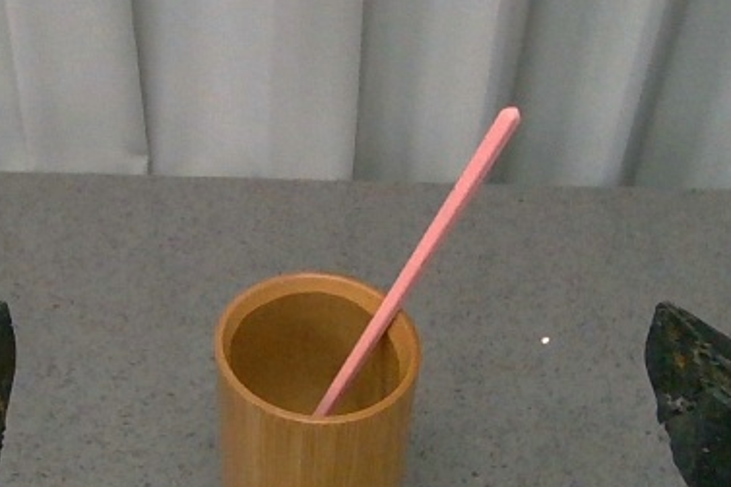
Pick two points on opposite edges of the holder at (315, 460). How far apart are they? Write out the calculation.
Physical span ≈ 7.4 cm
Opposite edges: (222, 439), (408, 439)
Apparent span = 408 - 222 = 186 px
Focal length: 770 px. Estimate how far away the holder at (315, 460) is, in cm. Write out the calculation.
Depth = focal length · physical span / apparent span = 770 · 7.4 / 186 = 30.6 cm
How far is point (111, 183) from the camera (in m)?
0.629
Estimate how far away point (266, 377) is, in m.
0.344
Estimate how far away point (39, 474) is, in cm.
39.9
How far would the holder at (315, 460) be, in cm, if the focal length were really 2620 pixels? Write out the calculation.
Depth = focal length · physical span / apparent span = 2620 · 7.4 / 186 = 104.2 cm
